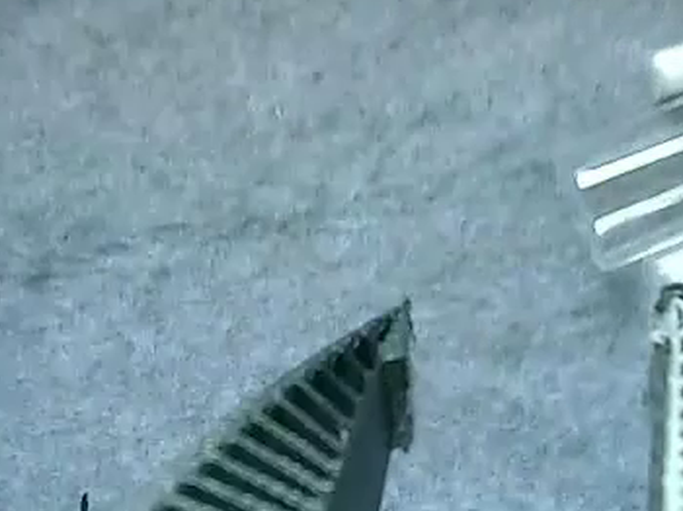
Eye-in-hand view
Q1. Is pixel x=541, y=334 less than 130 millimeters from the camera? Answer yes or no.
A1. No.

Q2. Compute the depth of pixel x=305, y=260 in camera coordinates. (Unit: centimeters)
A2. It's 30.6 centimeters away.

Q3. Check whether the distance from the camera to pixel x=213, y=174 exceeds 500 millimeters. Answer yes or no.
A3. No.

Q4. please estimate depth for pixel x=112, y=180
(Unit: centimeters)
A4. Close to 32.7 centimeters.

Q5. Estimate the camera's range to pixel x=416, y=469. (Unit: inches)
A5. 11.2 inches, roughly.

